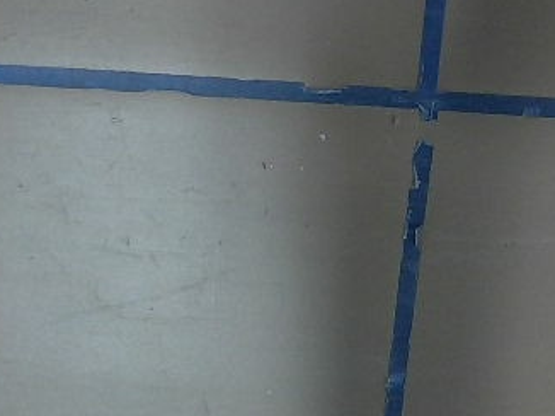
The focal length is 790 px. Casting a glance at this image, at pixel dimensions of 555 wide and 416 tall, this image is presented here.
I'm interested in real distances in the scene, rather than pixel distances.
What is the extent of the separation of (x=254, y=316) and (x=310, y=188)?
78 mm

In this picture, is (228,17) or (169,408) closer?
(228,17)

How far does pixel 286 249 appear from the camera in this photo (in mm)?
421

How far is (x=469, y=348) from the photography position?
43.8 centimetres

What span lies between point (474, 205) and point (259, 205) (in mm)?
112

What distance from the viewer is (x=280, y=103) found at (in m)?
0.400

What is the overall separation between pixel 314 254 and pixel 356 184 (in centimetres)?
4.4

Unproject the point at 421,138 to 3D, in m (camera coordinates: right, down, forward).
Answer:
(0.073, -0.035, 0.405)

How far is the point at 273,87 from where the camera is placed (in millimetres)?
397

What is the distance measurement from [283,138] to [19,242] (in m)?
0.152

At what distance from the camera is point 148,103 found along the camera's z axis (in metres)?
0.399

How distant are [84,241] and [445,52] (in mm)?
211

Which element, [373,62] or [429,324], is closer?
[373,62]

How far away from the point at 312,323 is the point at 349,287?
2.9cm

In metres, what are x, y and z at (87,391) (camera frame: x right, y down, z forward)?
(-0.107, 0.103, 0.444)

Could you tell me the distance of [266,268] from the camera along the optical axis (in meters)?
0.424

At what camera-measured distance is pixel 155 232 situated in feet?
1.372

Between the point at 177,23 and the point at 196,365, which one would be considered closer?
the point at 177,23

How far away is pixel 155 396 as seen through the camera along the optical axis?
0.445 meters

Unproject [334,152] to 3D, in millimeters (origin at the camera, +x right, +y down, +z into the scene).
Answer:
(29, -29, 407)

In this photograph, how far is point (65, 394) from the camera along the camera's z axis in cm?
44.4
